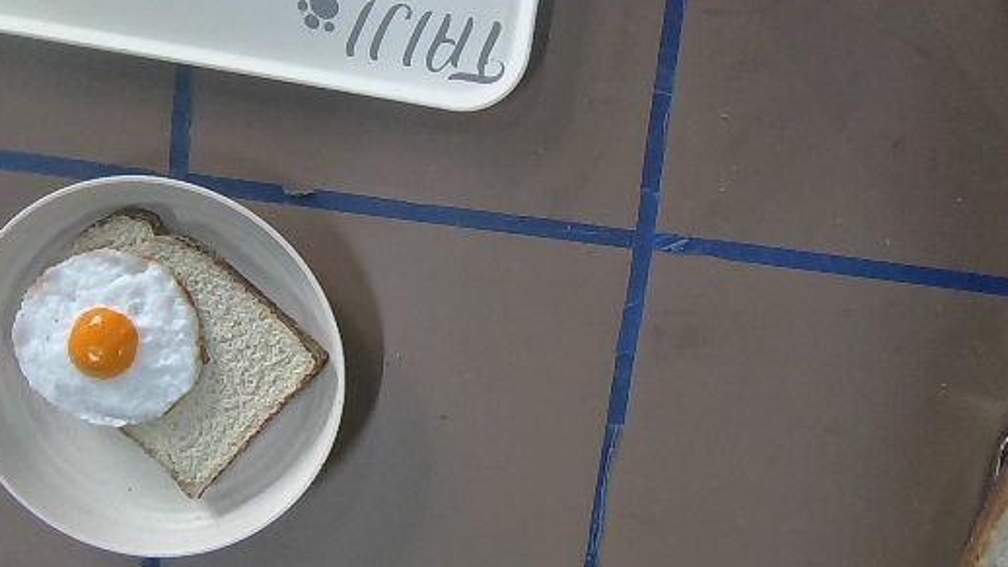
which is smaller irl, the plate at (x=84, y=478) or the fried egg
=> fried egg
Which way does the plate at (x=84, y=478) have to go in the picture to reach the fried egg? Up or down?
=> up
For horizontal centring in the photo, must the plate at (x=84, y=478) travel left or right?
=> right
